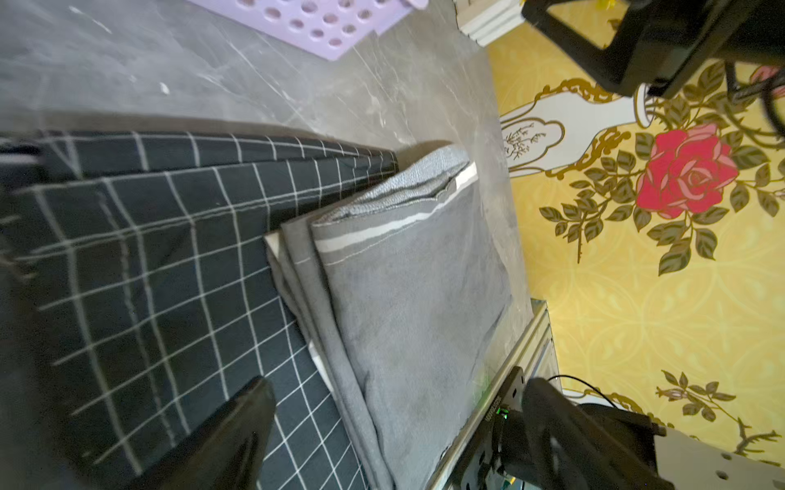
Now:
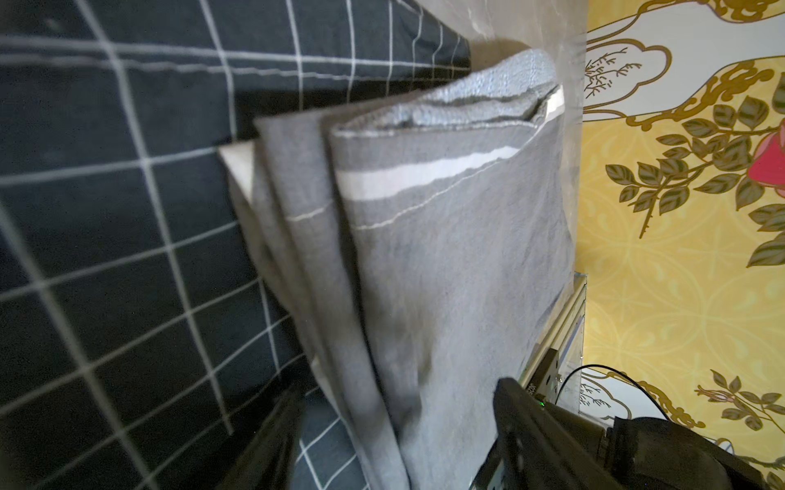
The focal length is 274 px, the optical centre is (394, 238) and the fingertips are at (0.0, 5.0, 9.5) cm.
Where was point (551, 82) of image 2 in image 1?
[462, 163]
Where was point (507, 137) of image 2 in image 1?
[416, 209]
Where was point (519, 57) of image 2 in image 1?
[428, 157]
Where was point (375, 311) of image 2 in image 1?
[339, 308]
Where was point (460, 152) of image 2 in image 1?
[380, 223]
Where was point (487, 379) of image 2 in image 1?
[439, 377]
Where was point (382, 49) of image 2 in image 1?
[335, 178]
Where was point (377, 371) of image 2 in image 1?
[344, 346]
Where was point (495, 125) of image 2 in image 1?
[403, 205]
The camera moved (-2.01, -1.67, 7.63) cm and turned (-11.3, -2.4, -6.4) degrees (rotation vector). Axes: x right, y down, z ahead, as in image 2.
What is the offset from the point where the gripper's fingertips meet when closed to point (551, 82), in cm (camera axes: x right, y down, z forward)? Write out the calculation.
Match in image 1: (462, 163)
Lens distortion: small
Corrected for the turn = (462, 163) rotated by (11.3, 2.4, 6.4) degrees = (492, 109)
Parallax in x = 492 - 551 = -59 px
Pixels from centre = 492 - 394 = 98 px
Depth = (focal length * move right - pixels from centre * move ahead) / parallax = (274 * (-2.01) - 98 * 7.63) / (-59) = (-550.74 - 747.74) / (-59) = -1298.48 / (-59) = 22.0 cm
Right of the camera ≈ 12.6 cm
Down from the camera ≈ -11.7 cm
From the fingertips = (right, down, depth) - fingertips = (12.6, -11.7, 22.0) - (0.0, 5.0, 9.5) = (12.6, -16.7, 12.5) cm
Between the fingers? no
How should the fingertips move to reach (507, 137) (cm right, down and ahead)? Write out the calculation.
Match in image 1: (416, 209)
Lens distortion: small
Corrected for the turn = (416, 209) rotated by (11.3, 2.4, 6.4) degrees = (435, 156)
Parallax in x = 435 - 507 = -72 px
Pixels from centre = 435 - 394 = 41 px
Depth = (focal length * move right - pixels from centre * move ahead) / parallax = (274 * (-2.01) - 41 * 7.63) / (-72) = (-550.74 - 312.83) / (-72) = -863.57 / (-72) = 12.0 cm
Right of the camera ≈ 4.9 cm
Down from the camera ≈ -4.1 cm
From the fingertips = (right, down, depth) - fingertips = (4.9, -4.1, 12.0) - (0.0, 5.0, 9.5) = (4.9, -9.1, 2.5) cm
Between the fingers? no
